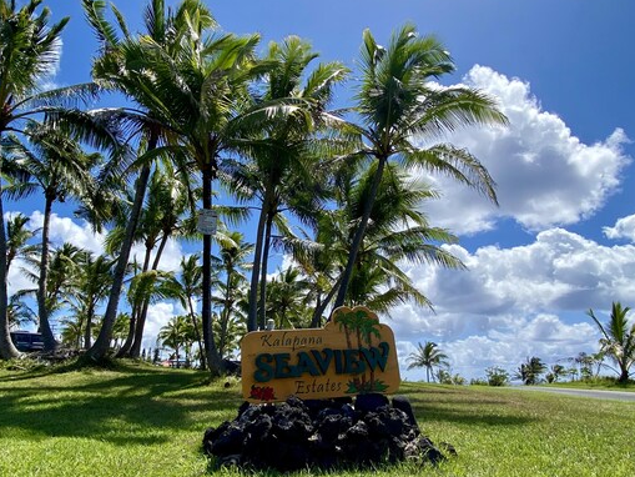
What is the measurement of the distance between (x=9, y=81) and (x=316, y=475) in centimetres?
1468

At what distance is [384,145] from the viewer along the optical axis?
13.9 metres

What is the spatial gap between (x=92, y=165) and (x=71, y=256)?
45.9 ft

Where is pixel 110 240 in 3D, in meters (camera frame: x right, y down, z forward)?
(-9.18, 0.08, 22.19)

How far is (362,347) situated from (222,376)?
7432 mm

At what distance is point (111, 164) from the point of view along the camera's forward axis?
1487 cm

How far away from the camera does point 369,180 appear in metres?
18.2

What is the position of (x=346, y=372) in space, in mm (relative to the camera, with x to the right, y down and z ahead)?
(364, 1713, 6420)

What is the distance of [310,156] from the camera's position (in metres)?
14.0

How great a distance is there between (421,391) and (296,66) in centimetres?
982

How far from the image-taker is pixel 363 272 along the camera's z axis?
71.4 ft

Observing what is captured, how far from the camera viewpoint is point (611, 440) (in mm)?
6138

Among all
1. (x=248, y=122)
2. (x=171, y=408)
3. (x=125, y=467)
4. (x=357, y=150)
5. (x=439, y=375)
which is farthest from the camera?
(x=439, y=375)

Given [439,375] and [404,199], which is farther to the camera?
[439,375]

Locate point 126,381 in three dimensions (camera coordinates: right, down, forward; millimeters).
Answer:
(-4909, 3670, 12719)

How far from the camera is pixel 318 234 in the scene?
18995 mm

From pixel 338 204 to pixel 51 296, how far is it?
75.0 ft

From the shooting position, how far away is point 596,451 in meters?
5.37

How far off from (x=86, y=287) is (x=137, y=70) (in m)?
18.6

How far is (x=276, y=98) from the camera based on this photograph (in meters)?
14.9

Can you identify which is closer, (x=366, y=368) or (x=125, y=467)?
(x=125, y=467)

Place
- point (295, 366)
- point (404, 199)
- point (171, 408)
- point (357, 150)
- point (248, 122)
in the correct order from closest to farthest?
point (295, 366), point (171, 408), point (248, 122), point (357, 150), point (404, 199)

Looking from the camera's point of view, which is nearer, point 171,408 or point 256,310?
point 171,408
